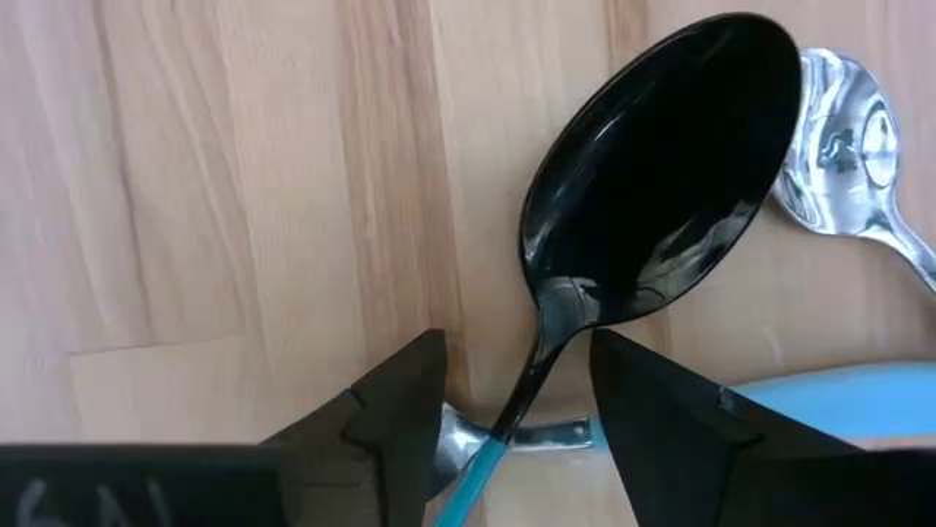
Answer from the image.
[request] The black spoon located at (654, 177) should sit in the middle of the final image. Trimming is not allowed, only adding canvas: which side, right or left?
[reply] right
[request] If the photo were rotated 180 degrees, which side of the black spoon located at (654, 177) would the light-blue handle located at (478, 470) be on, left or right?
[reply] right
